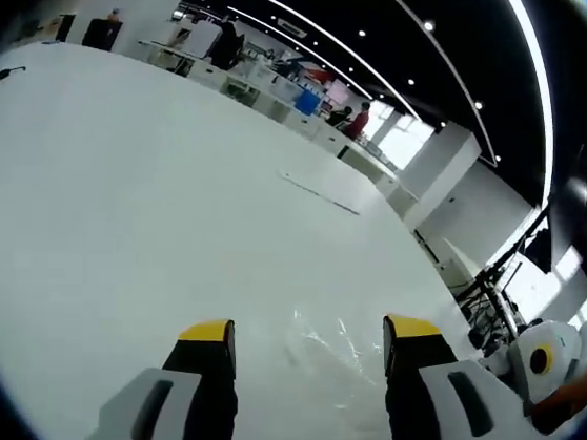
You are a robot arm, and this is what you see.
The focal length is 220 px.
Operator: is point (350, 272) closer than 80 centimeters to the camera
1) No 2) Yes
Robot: 2
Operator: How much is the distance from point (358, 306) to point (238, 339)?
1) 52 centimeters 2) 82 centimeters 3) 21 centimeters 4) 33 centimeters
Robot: 3
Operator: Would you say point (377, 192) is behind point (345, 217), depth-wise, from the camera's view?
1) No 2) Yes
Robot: 2
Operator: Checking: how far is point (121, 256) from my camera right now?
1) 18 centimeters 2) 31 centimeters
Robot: 1
